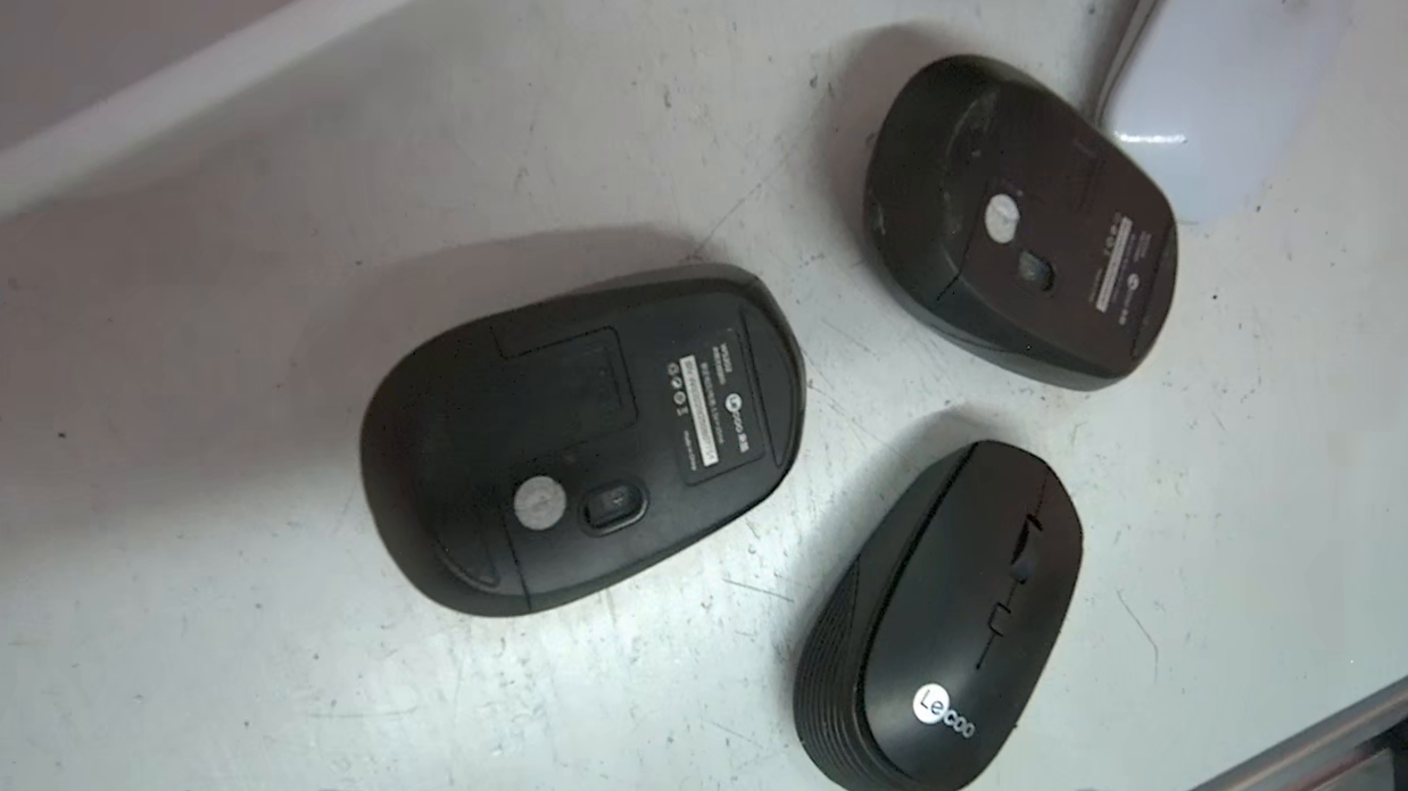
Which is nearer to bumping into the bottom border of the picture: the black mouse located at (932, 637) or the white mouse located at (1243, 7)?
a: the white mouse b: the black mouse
b
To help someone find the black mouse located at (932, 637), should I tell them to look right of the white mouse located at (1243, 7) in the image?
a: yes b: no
b
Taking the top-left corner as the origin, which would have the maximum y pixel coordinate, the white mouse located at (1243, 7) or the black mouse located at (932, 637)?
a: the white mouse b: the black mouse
b
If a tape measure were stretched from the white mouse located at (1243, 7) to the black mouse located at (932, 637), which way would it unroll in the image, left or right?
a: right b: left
b
